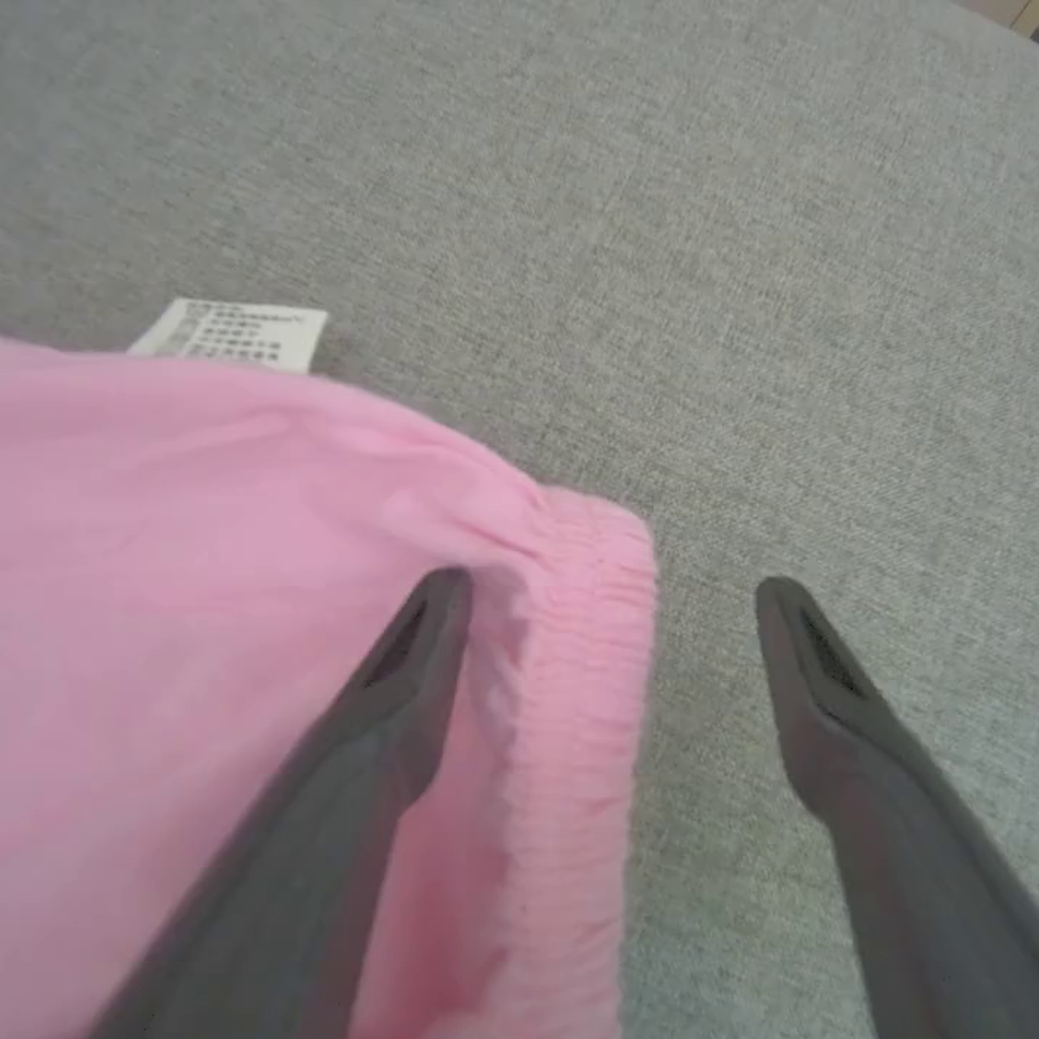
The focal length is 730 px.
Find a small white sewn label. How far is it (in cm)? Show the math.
Pixel: (261, 334)
Edge pixels: (154, 324), (317, 342)
Size in pixels = sqrt((317 - 154)^2 + (342 - 324)^2) = 164 px
True size: about 3.1 cm
Distance = focal length * true size / size in pixels = 730 * 3.1 / 164 = 13.8 cm
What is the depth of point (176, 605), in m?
0.117
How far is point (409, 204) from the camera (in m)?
0.146
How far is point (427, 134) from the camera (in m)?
0.149
